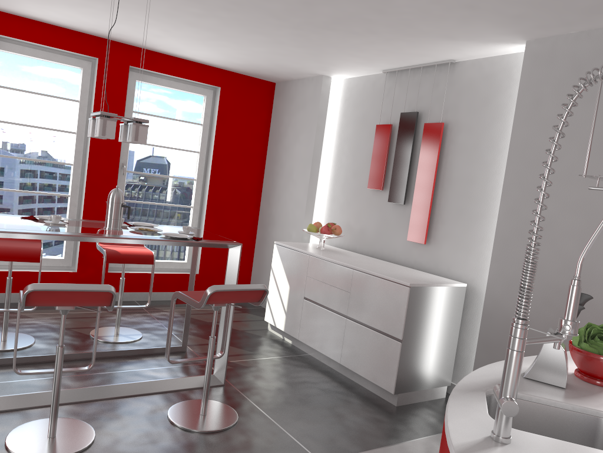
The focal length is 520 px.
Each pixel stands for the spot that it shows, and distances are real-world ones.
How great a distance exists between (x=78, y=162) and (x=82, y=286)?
313cm

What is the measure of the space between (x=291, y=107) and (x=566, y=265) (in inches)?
139

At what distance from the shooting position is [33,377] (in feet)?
11.0

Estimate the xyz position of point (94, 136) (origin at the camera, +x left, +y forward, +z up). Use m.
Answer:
(1.29, 3.27, 0.56)

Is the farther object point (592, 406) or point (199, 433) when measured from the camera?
point (199, 433)

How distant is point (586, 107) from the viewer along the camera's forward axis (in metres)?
3.13

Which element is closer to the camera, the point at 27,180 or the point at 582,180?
the point at 582,180

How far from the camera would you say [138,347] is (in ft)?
13.6

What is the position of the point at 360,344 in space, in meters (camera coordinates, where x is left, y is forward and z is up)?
(-0.45, 3.95, -0.89)

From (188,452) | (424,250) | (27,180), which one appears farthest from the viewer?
(27,180)

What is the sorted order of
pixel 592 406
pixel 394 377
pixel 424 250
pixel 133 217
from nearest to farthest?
pixel 592 406 → pixel 394 377 → pixel 424 250 → pixel 133 217

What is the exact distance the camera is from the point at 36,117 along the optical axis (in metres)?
4.93

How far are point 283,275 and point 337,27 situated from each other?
2.24 meters

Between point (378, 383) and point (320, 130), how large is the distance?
9.03 feet

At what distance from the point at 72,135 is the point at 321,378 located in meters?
3.36

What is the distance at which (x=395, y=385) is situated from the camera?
11.9 ft

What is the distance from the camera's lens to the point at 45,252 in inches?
202

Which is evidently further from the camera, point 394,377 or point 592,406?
point 394,377

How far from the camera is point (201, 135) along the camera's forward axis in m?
5.85

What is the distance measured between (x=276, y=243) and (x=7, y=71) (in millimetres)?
2907

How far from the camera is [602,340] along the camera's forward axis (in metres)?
1.94

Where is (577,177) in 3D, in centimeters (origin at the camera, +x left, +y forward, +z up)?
(-166, 315, 30)

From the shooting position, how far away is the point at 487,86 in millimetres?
3976
